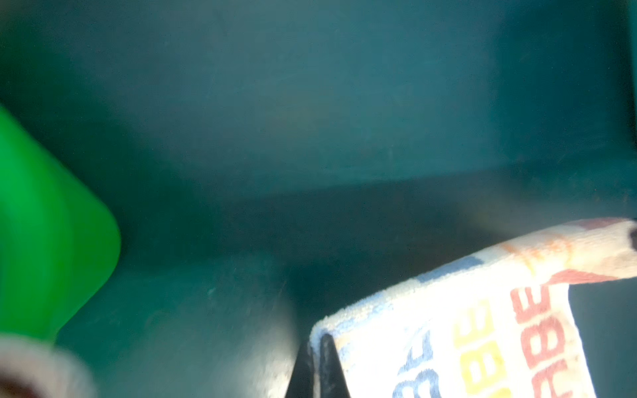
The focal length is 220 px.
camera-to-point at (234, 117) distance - 17cm.
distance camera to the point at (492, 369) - 17cm.
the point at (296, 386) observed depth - 7cm.
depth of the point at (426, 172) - 19cm.
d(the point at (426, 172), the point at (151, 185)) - 22cm.
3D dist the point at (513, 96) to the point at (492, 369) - 22cm.
